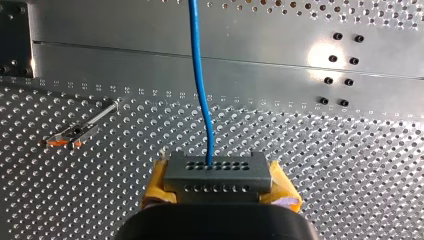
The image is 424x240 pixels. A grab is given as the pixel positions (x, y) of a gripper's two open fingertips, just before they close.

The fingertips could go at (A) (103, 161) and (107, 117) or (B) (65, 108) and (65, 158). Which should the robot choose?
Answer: B

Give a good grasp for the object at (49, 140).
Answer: [[69, 116], [72, 151]]

